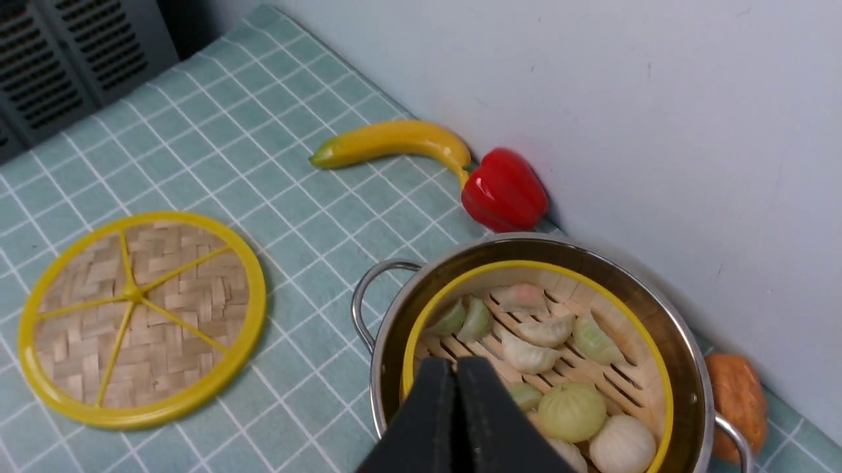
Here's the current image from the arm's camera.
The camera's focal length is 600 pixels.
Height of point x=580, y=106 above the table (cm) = 15.2
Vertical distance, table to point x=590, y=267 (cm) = 7.0
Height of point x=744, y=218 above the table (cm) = 14.9
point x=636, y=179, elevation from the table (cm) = 11.6
